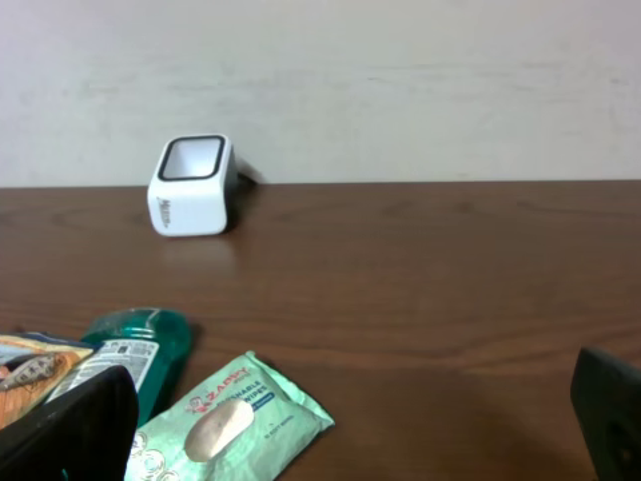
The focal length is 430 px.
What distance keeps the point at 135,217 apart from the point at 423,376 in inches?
16.58

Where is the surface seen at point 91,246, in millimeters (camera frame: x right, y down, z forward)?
(-261, 7, 506)

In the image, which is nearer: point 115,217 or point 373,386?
point 373,386

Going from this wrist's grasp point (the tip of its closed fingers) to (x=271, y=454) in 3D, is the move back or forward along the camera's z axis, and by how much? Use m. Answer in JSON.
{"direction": "forward", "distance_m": 0.151}

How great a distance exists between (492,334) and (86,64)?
0.596 m

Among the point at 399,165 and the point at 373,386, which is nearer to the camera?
the point at 373,386

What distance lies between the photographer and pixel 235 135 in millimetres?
601

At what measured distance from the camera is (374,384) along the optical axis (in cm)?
30.4

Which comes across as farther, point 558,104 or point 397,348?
point 558,104

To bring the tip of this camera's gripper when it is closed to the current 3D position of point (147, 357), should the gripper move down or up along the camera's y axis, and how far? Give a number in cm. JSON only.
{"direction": "down", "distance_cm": 4.4}

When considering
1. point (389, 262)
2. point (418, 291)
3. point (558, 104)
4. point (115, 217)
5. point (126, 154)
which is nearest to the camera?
point (418, 291)

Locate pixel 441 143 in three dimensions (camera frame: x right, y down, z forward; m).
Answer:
(0.158, -0.126, 0.557)

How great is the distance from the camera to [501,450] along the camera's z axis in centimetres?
25.2

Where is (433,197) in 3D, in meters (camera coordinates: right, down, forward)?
(0.144, -0.055, 0.542)

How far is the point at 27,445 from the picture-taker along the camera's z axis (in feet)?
0.220

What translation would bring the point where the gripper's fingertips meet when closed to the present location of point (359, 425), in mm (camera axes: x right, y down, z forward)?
(21, 84, 182)

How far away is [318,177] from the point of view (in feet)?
2.008

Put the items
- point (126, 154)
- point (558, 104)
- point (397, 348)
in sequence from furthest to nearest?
point (126, 154), point (558, 104), point (397, 348)

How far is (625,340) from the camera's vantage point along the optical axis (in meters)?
0.314

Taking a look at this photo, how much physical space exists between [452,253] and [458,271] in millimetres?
32

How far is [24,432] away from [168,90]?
1.919 feet

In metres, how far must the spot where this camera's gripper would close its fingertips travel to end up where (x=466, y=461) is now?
0.198

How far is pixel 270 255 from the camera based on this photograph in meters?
0.458

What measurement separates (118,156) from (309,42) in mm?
331

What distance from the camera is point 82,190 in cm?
65.6

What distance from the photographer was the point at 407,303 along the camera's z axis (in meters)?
0.372

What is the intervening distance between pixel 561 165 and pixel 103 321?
1.787ft
